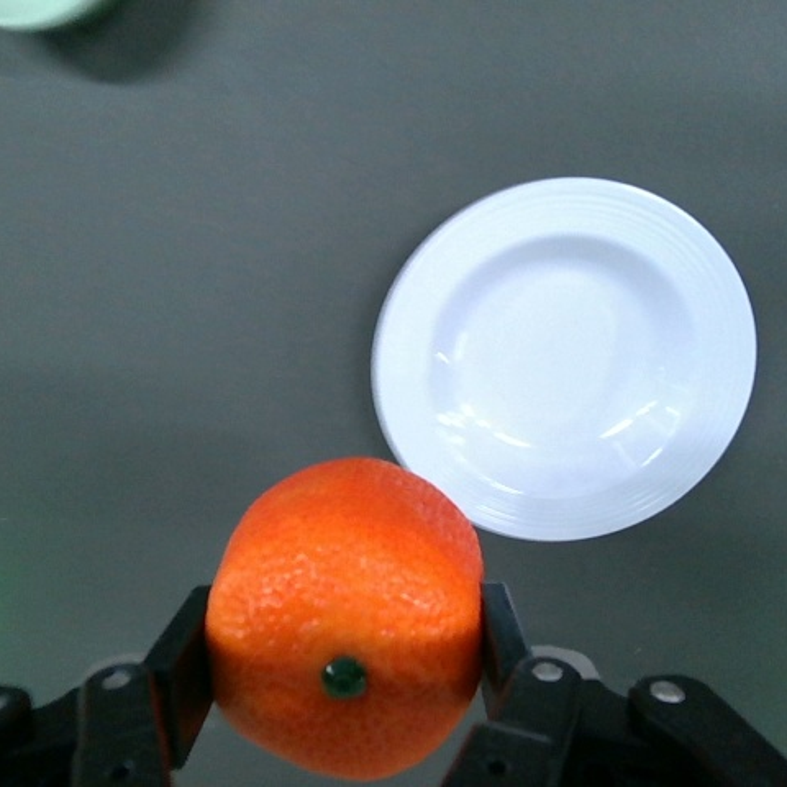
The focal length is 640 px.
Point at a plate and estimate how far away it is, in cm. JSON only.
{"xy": [563, 345], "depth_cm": 39.5}
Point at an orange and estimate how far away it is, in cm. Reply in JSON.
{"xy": [345, 614], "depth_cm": 12.4}
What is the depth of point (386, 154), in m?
0.375
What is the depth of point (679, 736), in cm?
9.4
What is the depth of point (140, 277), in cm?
40.8
